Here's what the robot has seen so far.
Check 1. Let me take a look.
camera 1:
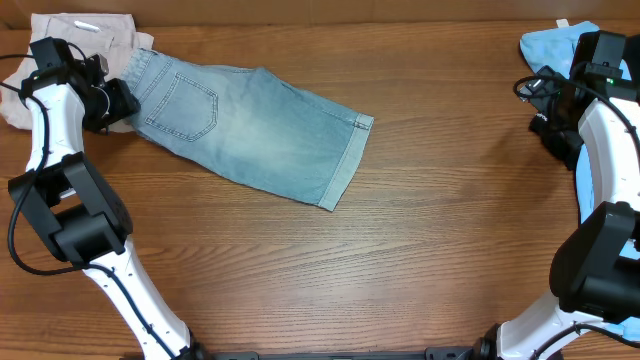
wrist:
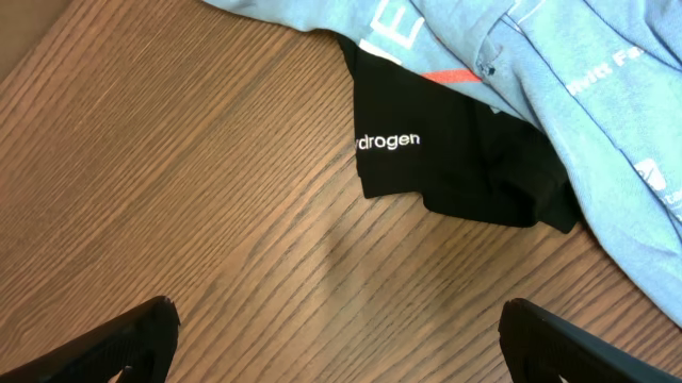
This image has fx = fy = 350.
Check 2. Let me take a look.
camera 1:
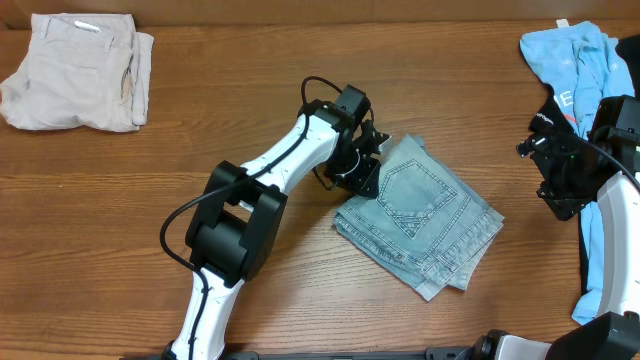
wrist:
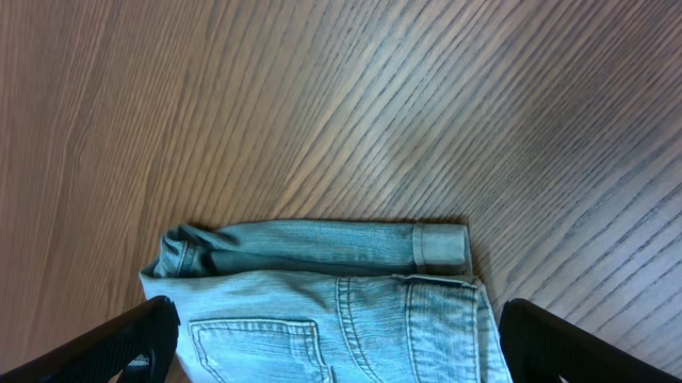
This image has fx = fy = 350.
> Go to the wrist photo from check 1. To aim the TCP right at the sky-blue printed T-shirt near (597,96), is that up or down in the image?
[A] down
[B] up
B
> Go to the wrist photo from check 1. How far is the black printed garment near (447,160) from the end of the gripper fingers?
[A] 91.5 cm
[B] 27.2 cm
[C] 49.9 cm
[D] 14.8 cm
D
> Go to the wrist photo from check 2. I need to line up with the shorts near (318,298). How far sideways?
1.4 cm to the left
